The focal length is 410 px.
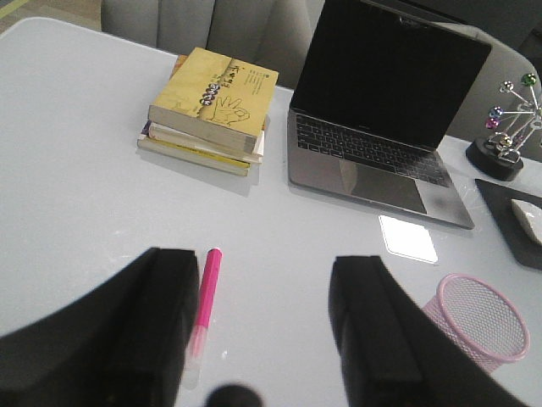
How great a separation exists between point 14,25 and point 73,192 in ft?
1.289

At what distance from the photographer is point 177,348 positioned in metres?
0.090

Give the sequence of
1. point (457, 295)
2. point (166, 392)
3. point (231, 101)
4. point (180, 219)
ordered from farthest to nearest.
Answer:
point (231, 101)
point (180, 219)
point (457, 295)
point (166, 392)

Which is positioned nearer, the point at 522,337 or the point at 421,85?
the point at 522,337

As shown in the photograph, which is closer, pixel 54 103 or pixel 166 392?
pixel 166 392

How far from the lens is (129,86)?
2.156 ft

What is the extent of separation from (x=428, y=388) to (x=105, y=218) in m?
0.443

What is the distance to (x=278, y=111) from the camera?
0.750 metres

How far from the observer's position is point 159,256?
111 millimetres

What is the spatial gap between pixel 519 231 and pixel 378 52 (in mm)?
378

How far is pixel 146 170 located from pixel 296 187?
209mm

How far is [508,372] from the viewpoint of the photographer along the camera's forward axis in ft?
1.536

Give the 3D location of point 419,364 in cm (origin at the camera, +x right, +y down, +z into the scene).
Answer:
(2.5, 3.1, 7.2)

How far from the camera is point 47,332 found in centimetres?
7.0

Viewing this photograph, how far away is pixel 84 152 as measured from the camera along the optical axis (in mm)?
522

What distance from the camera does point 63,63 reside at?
65.0 centimetres

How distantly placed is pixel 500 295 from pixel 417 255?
164 millimetres

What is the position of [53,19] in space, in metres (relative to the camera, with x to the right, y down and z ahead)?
(-0.383, -0.289, 0.736)

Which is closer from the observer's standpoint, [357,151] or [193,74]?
[193,74]

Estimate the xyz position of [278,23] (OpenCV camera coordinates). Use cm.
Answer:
(1.5, -38.3, 99.1)

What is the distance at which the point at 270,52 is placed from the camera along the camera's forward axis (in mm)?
1020

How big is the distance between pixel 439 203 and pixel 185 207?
408mm

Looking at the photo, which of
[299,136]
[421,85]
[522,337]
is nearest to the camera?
[522,337]
